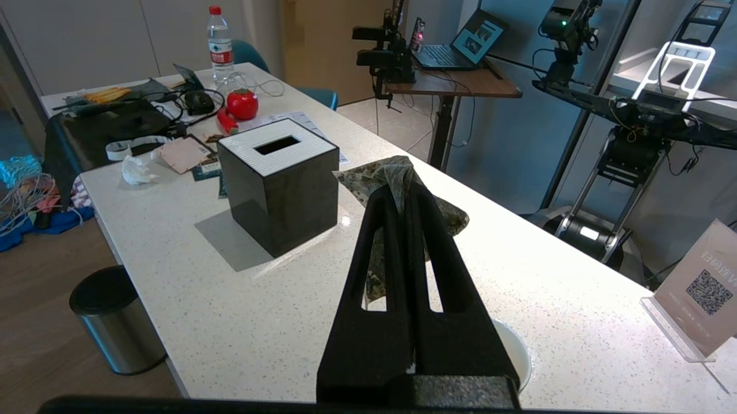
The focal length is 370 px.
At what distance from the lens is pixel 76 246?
5.767 feet

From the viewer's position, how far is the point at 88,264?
65.55 inches

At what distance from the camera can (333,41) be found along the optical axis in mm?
2839

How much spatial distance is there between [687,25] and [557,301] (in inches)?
46.65

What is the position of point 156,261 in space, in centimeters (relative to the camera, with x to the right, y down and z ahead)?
(-33.1, 8.7, 57.1)

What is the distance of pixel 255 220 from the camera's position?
578mm

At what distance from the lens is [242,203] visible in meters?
0.59

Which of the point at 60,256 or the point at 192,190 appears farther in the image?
the point at 60,256

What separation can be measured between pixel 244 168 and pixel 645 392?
1.927ft

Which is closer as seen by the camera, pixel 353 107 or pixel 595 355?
pixel 595 355

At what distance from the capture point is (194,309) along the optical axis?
1.650 feet

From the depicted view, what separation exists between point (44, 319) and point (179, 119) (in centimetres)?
114.8

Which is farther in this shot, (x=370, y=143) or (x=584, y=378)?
(x=370, y=143)

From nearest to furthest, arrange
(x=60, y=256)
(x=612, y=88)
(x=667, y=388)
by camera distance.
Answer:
(x=667, y=388) → (x=612, y=88) → (x=60, y=256)

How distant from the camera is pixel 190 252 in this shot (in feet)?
1.93

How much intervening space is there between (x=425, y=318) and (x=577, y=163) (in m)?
1.66

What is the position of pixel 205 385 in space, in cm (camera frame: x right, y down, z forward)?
(-18.8, 20.8, 42.1)

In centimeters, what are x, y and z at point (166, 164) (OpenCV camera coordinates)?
(-43.6, -8.8, 79.0)

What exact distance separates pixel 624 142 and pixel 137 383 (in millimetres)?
1795

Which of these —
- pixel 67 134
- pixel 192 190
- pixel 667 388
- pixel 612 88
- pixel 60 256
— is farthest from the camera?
pixel 60 256

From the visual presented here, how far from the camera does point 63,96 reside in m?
1.05

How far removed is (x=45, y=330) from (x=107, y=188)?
1123 millimetres

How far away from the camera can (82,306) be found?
1.10 m
